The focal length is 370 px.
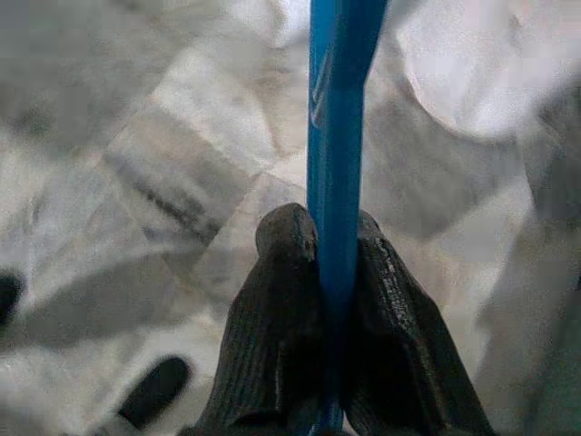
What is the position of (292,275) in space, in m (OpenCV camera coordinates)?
(0.000, 0.010, 0.064)

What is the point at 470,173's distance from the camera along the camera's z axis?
849mm

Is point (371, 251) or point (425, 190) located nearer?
point (371, 251)

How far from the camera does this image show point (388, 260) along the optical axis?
67 mm

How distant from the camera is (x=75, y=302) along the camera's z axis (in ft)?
2.055

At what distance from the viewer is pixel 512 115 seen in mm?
827

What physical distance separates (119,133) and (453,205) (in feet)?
2.353

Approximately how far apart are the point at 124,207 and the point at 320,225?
687 mm

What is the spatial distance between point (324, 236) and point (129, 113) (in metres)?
0.768

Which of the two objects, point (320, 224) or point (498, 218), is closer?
point (320, 224)

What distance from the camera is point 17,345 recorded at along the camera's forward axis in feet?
1.955

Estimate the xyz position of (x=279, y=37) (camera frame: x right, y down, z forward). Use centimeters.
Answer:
(-2.6, -40.4, 83.7)

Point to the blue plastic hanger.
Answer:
[337,136]

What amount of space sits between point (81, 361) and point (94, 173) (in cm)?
32.8

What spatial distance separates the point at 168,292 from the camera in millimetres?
656

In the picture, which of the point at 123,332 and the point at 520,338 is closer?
the point at 123,332

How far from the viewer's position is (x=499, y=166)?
867mm

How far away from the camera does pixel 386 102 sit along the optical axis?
0.844 meters
